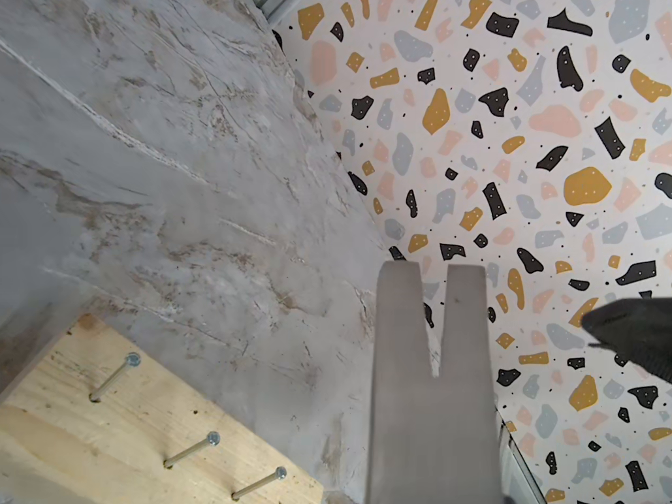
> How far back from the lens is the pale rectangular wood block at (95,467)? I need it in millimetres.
237
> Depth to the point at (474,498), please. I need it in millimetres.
67
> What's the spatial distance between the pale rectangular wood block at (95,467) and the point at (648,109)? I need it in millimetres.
703
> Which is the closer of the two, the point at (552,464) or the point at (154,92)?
point at (154,92)
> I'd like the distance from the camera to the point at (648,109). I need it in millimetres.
563
